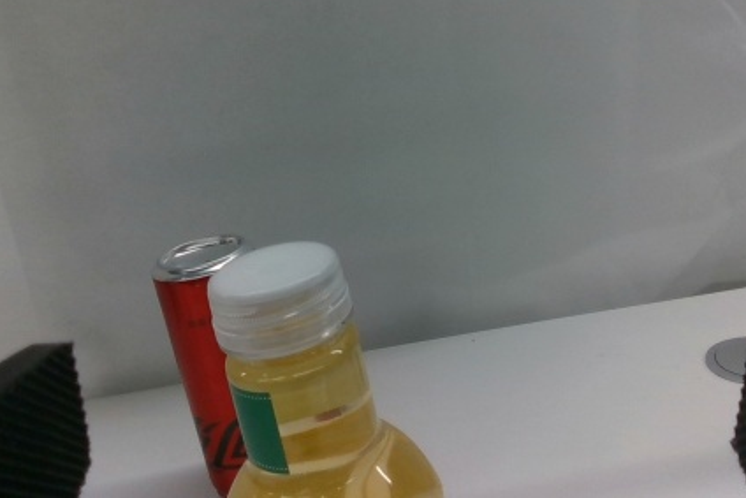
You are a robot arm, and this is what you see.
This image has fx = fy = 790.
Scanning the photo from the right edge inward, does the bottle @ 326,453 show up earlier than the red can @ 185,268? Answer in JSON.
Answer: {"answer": "yes"}
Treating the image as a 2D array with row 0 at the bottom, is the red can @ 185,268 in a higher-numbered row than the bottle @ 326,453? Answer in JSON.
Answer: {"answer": "yes"}
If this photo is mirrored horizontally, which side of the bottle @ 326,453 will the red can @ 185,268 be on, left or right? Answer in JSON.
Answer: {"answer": "right"}
